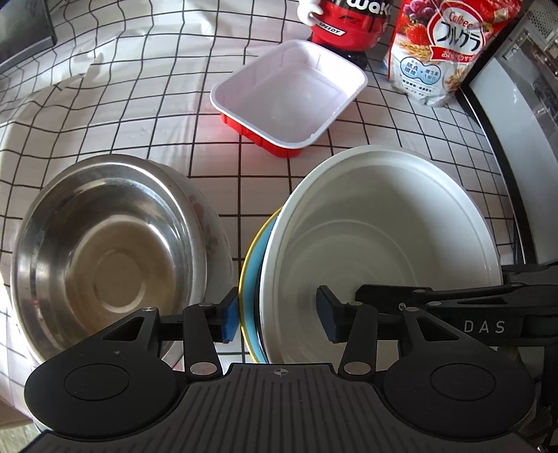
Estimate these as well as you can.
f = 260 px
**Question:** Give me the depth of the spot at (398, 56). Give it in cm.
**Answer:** 25.8 centimeters

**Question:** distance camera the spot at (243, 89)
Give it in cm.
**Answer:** 26.0 centimeters

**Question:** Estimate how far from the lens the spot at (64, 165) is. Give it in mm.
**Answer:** 215 millimeters

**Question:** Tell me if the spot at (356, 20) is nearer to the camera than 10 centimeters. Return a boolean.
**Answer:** false

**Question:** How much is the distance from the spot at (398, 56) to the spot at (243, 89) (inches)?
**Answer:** 8.1 inches

